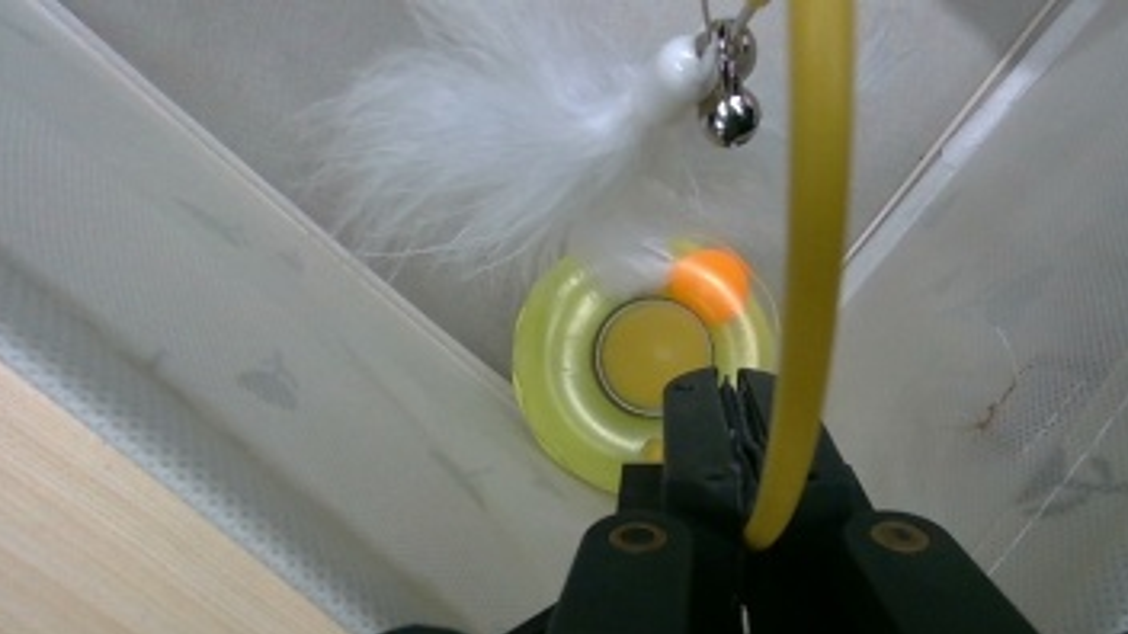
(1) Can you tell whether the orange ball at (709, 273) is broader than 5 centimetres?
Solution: No
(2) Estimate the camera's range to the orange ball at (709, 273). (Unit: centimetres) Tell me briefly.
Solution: The range from the camera to the orange ball at (709, 273) is 21.4 centimetres.
